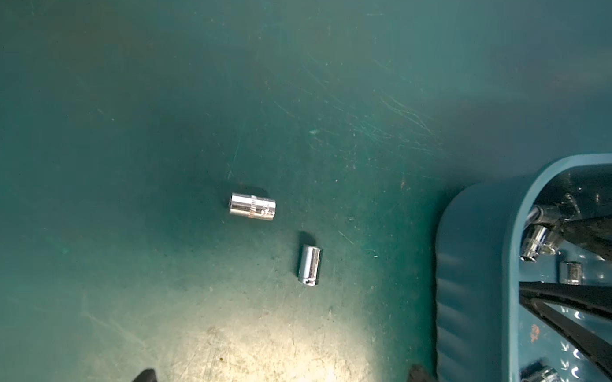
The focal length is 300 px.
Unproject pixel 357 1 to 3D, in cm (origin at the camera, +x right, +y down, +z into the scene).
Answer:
(3.1, -11.0, 18.7)

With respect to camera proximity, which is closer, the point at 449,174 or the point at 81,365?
the point at 81,365

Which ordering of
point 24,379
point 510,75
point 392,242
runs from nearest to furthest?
point 24,379 < point 392,242 < point 510,75

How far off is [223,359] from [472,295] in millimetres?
142

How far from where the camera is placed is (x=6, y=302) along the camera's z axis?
0.421 feet

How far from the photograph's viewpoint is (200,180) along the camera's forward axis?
0.157m

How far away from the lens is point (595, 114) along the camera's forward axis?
26.3 centimetres

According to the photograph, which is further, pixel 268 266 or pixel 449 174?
pixel 449 174

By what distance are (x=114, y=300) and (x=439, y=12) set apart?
25.9cm

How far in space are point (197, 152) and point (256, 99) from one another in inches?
1.71

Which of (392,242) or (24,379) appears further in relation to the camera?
(392,242)

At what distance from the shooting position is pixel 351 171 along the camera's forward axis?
18.8 cm

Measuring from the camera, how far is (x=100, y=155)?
141mm

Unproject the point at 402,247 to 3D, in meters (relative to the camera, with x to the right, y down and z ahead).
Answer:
(0.063, 0.035, 0.201)

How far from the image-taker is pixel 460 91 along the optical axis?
8.47 inches

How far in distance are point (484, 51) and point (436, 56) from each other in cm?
4.1

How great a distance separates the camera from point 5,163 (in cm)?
12.7

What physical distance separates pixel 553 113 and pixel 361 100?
16.8 centimetres

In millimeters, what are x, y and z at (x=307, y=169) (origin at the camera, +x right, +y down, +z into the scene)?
(0, -12, 178)

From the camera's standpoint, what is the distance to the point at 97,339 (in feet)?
0.463

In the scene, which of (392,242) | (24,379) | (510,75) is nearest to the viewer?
(24,379)

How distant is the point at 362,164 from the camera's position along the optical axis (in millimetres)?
190

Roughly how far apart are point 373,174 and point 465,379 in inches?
4.80
